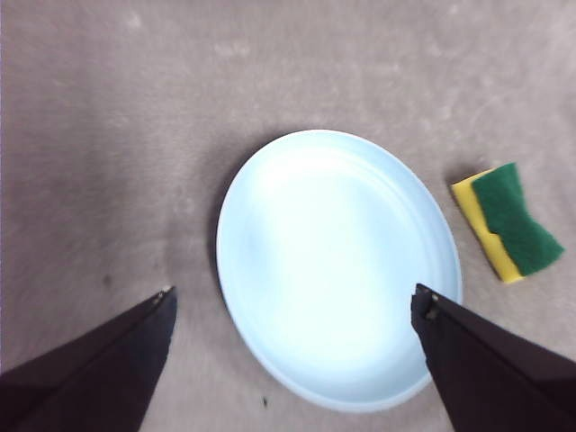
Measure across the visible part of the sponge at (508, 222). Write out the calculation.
Real size ≈ 10.0 cm
Edges: (481, 173), (535, 271)
Size in the image = √((535 - 481)² + (271 - 173)²) = 112 px
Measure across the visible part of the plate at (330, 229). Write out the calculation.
Real size ≈ 19.9 cm
Edges: (289, 387), (382, 149)
Size in the image = √((382 - 289)² + (387 - 149)²) = 256 px
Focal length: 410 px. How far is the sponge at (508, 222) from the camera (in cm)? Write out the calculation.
Distance from the camera = focal length × real size / size in the image = 410 × 10.0 / 112 = 36.6 cm
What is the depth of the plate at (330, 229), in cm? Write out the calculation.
Distance from the camera = focal length × real size / size in the image = 410 × 19.9 / 256 = 31.9 cm
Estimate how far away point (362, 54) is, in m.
0.406
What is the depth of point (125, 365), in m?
0.098
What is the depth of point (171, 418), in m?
0.239
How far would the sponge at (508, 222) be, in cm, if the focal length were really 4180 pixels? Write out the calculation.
Distance from the camera = focal length × real size / size in the image = 4180 × 10.0 / 112 = 373.2 cm
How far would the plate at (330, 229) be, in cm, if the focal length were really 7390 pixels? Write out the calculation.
Distance from the camera = focal length × real size / size in the image = 7390 × 19.9 / 256 = 574.5 cm
